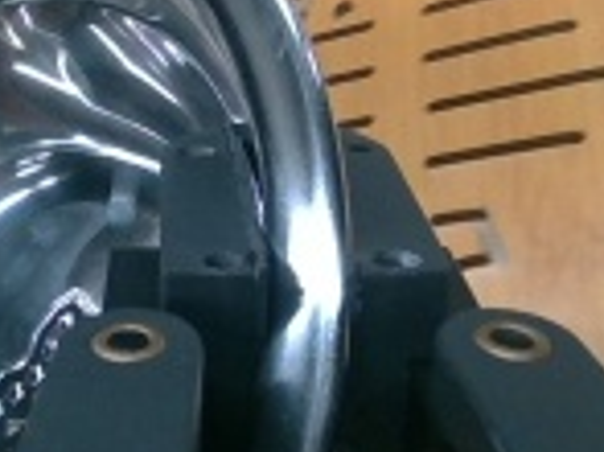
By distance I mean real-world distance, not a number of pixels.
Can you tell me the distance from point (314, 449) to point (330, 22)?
7.43 inches

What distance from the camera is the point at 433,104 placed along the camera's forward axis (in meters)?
0.220

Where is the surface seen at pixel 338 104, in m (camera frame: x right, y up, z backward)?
(0.009, 0.032, -0.232)

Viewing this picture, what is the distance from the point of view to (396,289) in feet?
0.251

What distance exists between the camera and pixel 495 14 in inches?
8.77

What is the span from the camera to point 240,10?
0.282ft

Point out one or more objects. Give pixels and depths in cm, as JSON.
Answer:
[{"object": "slotted wooden trivet", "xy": [560, 129], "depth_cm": 20.2}]

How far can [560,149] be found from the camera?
20.0cm

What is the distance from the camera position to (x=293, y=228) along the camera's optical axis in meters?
0.077

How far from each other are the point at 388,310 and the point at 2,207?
93 millimetres

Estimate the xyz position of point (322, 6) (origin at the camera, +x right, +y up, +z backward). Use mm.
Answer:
(5, 62, -249)

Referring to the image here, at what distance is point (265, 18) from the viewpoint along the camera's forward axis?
8.5 cm

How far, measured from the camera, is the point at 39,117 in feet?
0.465
